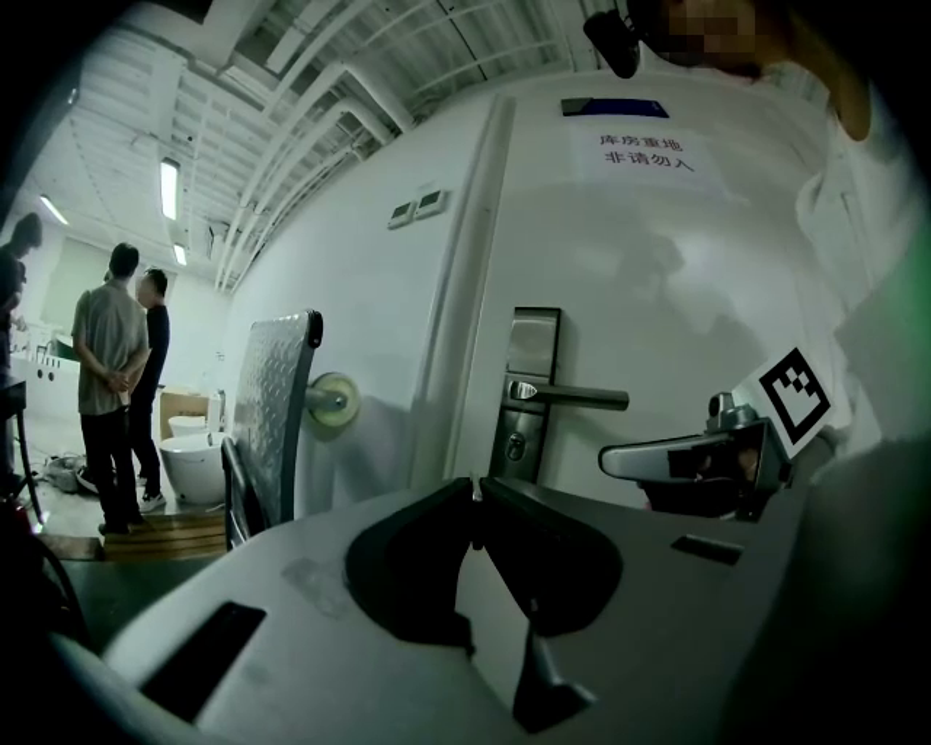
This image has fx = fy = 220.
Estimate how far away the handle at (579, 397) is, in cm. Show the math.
Actual size ≈ 13.0 cm
Edges: (509, 389), (629, 403)
Size in the image = √((629 − 509)² + (403 − 389)²) = 121 px
Distance from the camera = focal length × actual size / size in the image = 220 × 13.0 / 121 = 23.6 cm
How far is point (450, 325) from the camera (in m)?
0.391
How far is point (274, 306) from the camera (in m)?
1.049
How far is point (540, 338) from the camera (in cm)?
29.7
